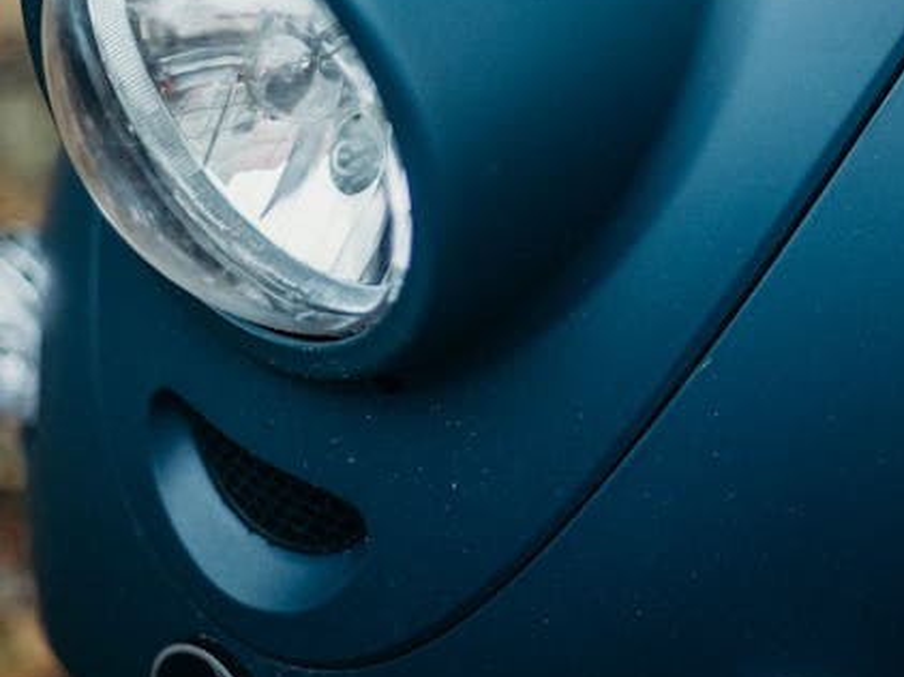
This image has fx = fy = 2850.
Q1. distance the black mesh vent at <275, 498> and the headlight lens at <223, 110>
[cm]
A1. about 13.9 centimeters

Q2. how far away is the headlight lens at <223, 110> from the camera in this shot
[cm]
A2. about 87.1 centimeters

